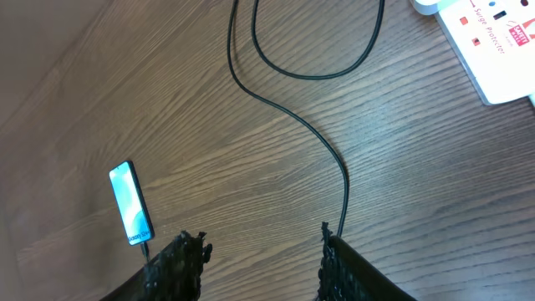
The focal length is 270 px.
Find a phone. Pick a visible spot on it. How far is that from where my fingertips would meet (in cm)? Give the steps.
Where the fingertips would meet: at (264, 248), depth ≈ 9.5 cm
Phone: at (123, 178), depth ≈ 53.3 cm
Ahead = object depth − fingertip depth = 53.3 − 9.5 = 43.8 cm
Right of the fingertips ≈ -28.0 cm
Down from the fingertips ≈ 2.3 cm
Total distance = √(ahead² + right² + down²) = √(43.8² + (-28.0)² + 2.3²) = 52.0 cm
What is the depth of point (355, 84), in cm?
31.8
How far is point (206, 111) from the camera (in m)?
0.430
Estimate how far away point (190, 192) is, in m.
0.458
